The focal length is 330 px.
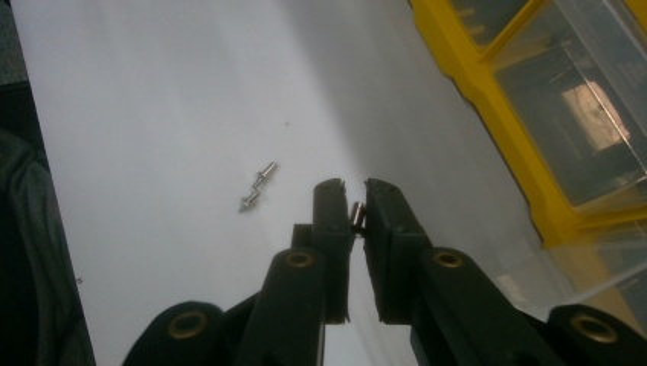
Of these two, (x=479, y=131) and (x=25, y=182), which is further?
(x=25, y=182)

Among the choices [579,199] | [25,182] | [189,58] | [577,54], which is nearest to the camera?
[577,54]

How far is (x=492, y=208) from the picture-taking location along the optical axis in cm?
22.1

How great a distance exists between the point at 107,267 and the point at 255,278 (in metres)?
0.081

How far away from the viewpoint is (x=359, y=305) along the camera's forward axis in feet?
0.635

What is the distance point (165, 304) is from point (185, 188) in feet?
0.216

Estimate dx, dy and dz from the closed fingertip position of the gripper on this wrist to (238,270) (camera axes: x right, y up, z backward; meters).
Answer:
(-0.057, -0.044, -0.078)

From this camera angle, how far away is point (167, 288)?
0.183 m

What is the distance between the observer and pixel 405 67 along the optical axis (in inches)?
9.54

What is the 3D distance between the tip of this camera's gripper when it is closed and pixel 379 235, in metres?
0.030

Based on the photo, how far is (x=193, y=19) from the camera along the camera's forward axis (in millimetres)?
231

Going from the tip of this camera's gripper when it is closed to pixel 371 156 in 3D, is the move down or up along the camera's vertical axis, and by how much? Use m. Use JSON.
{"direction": "up", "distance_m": 0.024}

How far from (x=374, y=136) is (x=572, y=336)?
0.597ft

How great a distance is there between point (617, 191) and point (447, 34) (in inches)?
5.40

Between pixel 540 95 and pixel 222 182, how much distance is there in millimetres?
198

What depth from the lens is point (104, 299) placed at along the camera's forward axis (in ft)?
0.583

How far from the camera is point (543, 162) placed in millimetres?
205

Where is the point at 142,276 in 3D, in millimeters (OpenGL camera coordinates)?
(-100, -52, -183)

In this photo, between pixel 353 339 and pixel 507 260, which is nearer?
pixel 353 339

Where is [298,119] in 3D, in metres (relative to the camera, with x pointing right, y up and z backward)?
(-0.016, 0.042, -0.221)

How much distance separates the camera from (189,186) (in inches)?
7.86

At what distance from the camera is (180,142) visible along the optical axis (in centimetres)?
20.6

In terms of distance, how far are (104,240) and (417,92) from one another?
22.1 cm

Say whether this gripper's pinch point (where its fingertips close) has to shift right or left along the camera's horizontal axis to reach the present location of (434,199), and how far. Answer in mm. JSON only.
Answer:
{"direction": "right", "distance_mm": 64}

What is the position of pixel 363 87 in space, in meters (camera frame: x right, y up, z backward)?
(0.029, 0.067, -0.234)

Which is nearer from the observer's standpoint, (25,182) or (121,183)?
(121,183)

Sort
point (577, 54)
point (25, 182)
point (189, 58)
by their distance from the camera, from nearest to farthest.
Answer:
point (577, 54), point (189, 58), point (25, 182)
